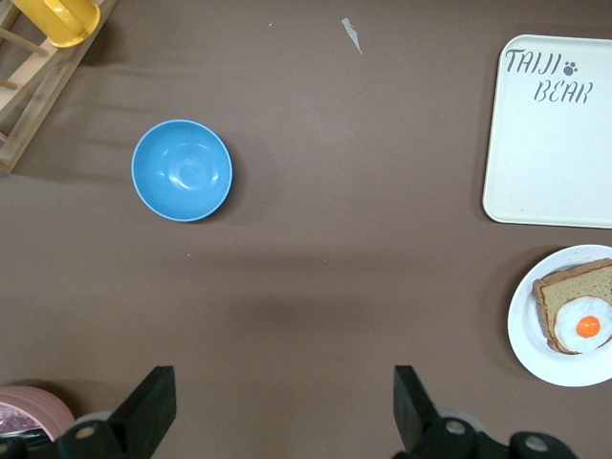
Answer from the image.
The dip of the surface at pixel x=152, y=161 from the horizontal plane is 52 degrees.
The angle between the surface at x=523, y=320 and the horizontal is 22 degrees.
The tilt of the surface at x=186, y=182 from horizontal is 5 degrees.
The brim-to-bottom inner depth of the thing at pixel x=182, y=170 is 42 millimetres.
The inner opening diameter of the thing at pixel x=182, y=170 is 119 millimetres.
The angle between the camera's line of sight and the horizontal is 82 degrees.
